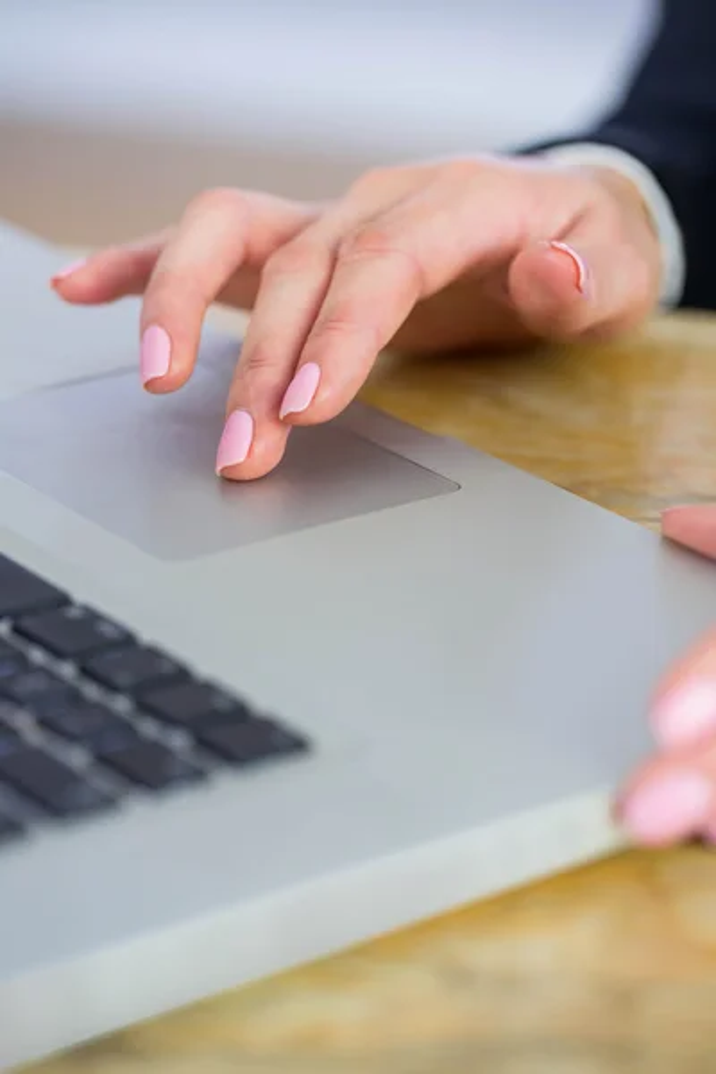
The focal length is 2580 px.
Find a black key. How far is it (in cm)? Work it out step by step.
Pixel: (72, 632)
Edges: (15, 627), (131, 638)
Size in the image = √((131 − 15)² + (638 − 627)²) = 117 px
True size ≈ 1.7 cm
Depth = focal length × true size ÷ size in the image = 2580 × 1.7 ÷ 117 = 37.5 cm
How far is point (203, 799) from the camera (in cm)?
35.1
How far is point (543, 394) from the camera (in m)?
0.546
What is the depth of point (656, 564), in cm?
41.3
